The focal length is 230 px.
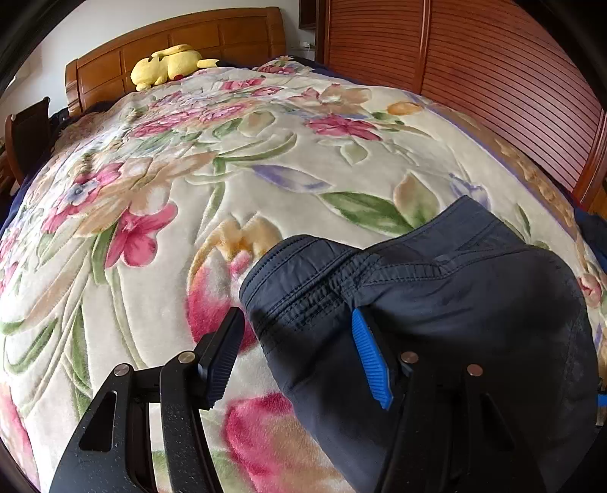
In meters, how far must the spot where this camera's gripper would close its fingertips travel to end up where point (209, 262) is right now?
0.097

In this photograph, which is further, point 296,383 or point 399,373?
point 296,383

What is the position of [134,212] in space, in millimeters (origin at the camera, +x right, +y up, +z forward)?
(-200, 52, 233)

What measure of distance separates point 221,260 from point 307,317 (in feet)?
0.327

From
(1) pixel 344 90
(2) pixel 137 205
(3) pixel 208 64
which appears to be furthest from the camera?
(3) pixel 208 64

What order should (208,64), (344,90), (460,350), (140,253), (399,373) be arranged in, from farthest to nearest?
(208,64) → (344,90) → (140,253) → (460,350) → (399,373)

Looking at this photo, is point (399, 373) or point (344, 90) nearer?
point (399, 373)

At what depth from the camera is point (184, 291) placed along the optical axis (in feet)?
0.553

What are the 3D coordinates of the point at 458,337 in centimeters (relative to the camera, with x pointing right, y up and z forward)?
(9.2, -4.8, 10.6)

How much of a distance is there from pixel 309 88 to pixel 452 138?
1.465 ft

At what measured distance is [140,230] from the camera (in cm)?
21.3

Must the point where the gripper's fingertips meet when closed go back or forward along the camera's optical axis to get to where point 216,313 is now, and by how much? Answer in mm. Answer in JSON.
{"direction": "forward", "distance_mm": 28}

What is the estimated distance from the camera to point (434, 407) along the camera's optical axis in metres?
0.049

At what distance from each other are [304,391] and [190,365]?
0.214 ft

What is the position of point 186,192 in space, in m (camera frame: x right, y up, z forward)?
(-0.135, 0.075, 0.253)

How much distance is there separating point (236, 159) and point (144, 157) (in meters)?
0.208

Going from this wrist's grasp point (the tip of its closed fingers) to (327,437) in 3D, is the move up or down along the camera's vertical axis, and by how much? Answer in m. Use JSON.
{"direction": "down", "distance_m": 0.058}

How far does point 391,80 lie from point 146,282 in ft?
3.497

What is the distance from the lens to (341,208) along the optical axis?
0.776 ft

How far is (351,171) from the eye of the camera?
28.4 centimetres

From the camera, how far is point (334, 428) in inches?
3.62

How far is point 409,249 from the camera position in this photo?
15.6 cm

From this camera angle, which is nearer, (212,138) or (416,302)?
(416,302)

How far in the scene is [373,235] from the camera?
0.214m

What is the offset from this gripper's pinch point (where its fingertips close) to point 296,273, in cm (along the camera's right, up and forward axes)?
(-0.1, 2.4, 0.2)

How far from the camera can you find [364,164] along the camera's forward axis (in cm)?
29.7

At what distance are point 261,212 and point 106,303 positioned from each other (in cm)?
17.6
